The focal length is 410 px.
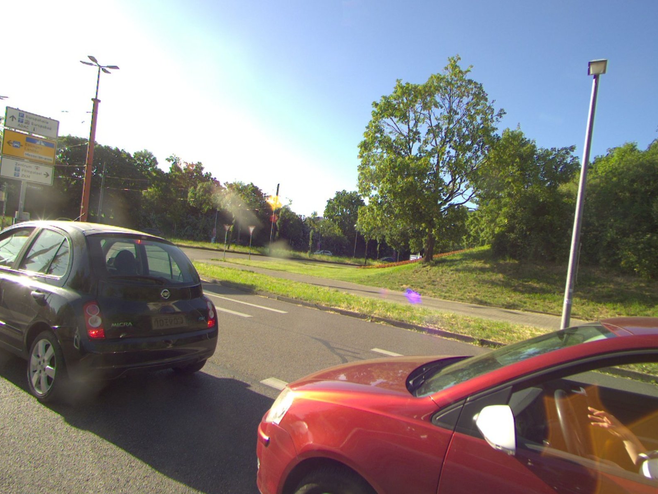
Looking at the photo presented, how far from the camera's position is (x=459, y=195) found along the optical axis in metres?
25.1

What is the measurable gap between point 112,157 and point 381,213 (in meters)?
58.2

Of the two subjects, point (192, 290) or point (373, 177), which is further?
point (373, 177)

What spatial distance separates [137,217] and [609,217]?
68.7 m

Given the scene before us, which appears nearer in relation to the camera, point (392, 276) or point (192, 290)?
point (192, 290)

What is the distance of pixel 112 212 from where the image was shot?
228 feet

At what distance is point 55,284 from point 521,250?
70.7ft

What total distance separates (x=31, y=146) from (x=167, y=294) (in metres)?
21.6

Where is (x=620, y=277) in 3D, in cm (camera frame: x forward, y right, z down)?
(1755, 1257, 126)

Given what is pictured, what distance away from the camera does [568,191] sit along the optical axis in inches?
922

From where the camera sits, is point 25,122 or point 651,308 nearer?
point 651,308

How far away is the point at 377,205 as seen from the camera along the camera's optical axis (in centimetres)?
2084

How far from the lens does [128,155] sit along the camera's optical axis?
72345mm

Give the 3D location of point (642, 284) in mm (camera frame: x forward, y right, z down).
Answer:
(16459, 12691, 1472)

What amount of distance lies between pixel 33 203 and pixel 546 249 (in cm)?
7733

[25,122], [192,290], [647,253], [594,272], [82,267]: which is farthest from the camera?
[25,122]

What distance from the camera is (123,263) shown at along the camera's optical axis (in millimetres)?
4601

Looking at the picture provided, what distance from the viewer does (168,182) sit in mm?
77009

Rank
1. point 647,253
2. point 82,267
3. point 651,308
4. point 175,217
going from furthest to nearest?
point 175,217, point 647,253, point 651,308, point 82,267

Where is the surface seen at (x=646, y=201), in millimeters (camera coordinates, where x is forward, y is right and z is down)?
(19305, 14993, -2034)

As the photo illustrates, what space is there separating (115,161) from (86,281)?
69.9 metres

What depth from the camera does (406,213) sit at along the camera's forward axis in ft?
66.2

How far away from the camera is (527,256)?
68.9 feet
